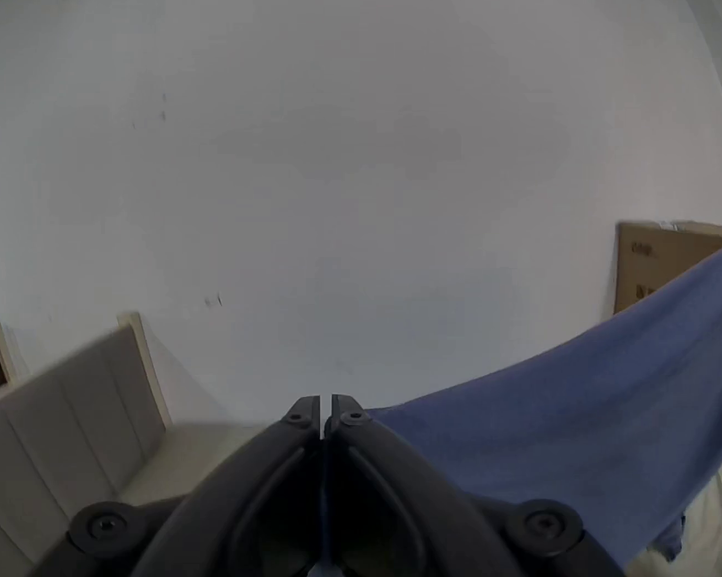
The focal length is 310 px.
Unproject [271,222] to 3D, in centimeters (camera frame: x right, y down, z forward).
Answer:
(-21.7, -16.2, 73.6)

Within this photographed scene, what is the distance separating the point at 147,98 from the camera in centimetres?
62.4

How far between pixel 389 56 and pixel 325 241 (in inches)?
20.29

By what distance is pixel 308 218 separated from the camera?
740 mm

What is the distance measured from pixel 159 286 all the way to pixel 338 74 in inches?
29.43

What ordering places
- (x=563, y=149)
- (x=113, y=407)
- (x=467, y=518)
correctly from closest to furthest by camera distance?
(x=467, y=518), (x=113, y=407), (x=563, y=149)

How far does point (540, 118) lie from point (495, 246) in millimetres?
398

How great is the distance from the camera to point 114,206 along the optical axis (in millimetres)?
682

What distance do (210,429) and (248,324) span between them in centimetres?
36.6

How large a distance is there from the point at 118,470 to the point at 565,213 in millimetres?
1376

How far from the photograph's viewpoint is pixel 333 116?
0.687 meters

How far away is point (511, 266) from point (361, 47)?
0.701m

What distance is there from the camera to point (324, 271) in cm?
77.2

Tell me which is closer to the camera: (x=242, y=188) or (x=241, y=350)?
(x=242, y=188)

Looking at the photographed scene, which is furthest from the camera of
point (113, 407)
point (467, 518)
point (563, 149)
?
point (563, 149)

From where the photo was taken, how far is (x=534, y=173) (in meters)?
0.748

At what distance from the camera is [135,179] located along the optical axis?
0.674 meters

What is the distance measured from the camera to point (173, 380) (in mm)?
814

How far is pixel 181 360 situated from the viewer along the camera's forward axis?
0.802 meters

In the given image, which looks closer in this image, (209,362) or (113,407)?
(113,407)

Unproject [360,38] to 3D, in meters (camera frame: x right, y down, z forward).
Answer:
(0.017, -0.643, 0.640)

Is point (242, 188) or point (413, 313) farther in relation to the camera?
point (413, 313)

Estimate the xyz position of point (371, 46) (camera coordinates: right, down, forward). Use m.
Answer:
(0.046, -0.618, 0.648)
